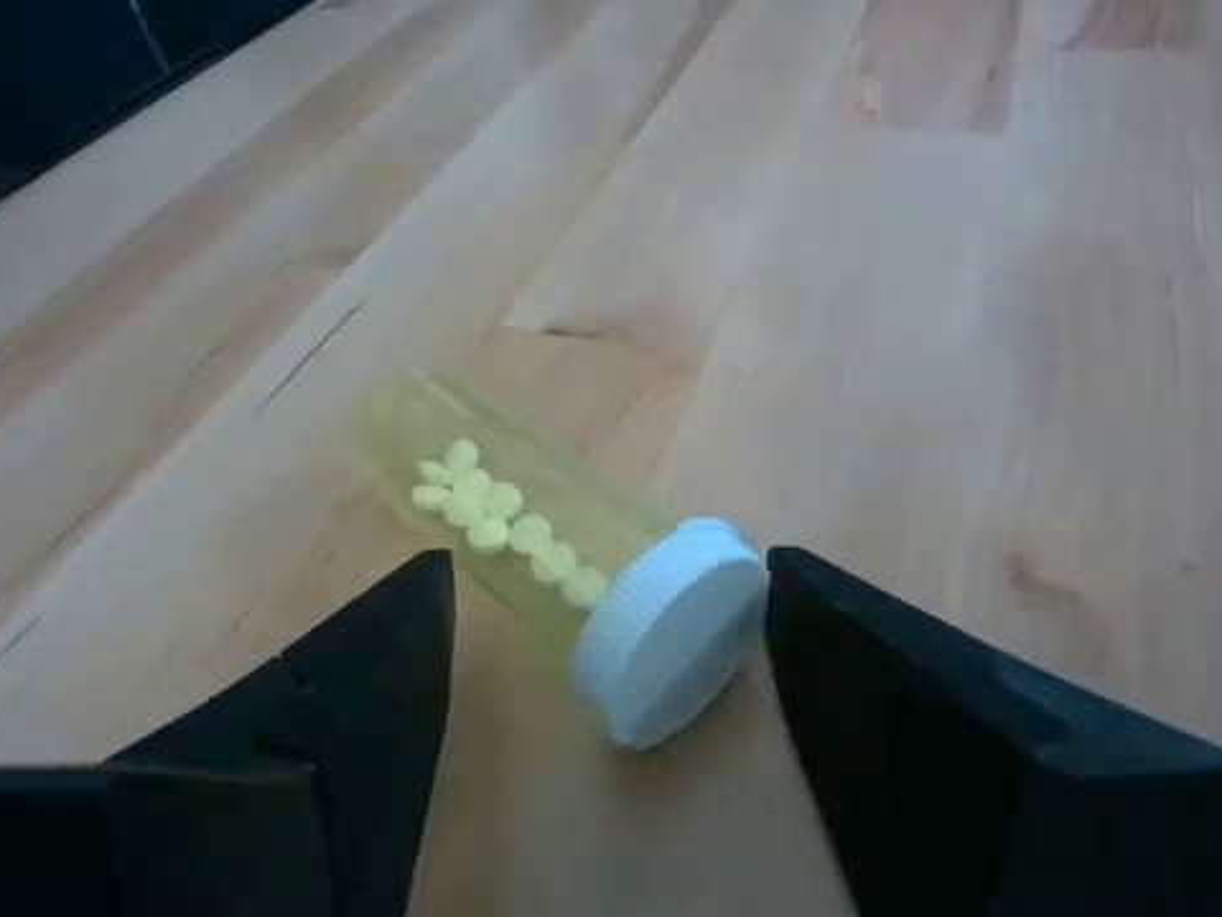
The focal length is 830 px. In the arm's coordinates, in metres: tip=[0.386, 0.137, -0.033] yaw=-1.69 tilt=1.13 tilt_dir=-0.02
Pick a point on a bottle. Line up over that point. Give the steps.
Bottle: pixel (632, 587)
Spot straight below the gripper: (629, 590)
Error right in the image: about 0.002 m
Error up in the image: about -0.006 m
Image right, in the arm's axes = (cos(yaw), sin(yaw)) = (cos(-1.69), sin(-1.69)) = (-0.119, -0.993)
Image up, in the arm's axes = (-sin(yaw), cos(yaw)) = (0.993, -0.119)
Move = error right * image right + error up * image up = 0.002 * (-0.119, -0.993) + (-0.006) * (0.993, -0.119) = (-0.006, -0.001) m
Goal = tip + move = (0.386, 0.137) + (-0.006, -0.001) = (0.380, 0.136) m
Distance to move = sqrt((-0.006)^2 + (-0.001)^2) = 0.006 m
Lined up to begin with (within 0.02 m)? 0.006 < 0.02, so yes
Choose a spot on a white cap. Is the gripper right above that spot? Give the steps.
White cap: pixel (660, 653)
Spot straight below the gripper: (629, 590)
Error right in the image: about 0.003 m
Error up in the image: about -0.011 m
Image right, in the arm's axes = (cos(yaw), sin(yaw)) = (cos(-1.69), sin(-1.69)) = (-0.119, -0.993)
Image up, in the arm's axes = (-sin(yaw), cos(yaw)) = (0.993, -0.119)
Move = error right * image right + error up * image up = 0.003 * (-0.119, -0.993) + (-0.011) * (0.993, -0.119) = (-0.011, -0.002) m
Goal = tip + move = (0.386, 0.137) + (-0.011, -0.002) = (0.375, 0.135) m
Distance to move = sqrt((-0.011)^2 + (-0.002)^2) = 0.011 m
Lined up (within 0.02 m)? 0.011 < 0.02, so yes
